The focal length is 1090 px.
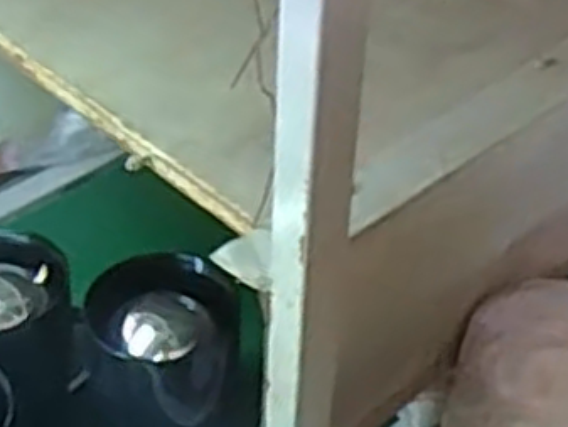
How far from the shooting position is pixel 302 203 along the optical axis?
645mm

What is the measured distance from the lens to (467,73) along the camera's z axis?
928mm

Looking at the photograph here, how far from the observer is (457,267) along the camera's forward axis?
91.0cm

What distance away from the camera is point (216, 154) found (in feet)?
2.643

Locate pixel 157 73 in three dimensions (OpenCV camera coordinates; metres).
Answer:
(-0.101, -0.111, 0.872)

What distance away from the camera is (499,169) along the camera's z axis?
2.864 ft

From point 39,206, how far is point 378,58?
0.540 m

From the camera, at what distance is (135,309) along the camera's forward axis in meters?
0.914

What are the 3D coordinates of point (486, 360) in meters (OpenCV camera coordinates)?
(0.171, 0.126, 0.938)

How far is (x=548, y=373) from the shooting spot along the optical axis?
2.995 ft

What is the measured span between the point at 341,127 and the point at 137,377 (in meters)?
0.382

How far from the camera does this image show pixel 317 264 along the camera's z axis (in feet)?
2.235

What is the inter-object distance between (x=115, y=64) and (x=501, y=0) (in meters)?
0.353

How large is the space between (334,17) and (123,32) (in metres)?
0.380

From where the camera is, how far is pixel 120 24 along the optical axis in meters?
0.932

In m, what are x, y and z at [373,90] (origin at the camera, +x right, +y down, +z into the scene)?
(0.072, -0.100, 0.914)
